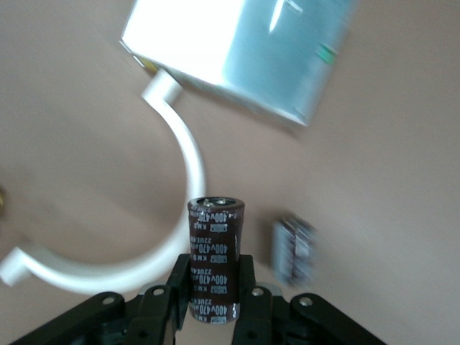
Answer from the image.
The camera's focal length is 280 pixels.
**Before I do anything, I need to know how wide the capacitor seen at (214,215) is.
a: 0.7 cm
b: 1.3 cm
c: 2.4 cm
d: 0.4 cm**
c

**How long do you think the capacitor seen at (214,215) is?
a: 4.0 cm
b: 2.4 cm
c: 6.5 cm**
c

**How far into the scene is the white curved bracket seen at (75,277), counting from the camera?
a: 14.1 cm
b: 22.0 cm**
b

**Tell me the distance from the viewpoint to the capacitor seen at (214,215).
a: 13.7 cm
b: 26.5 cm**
a

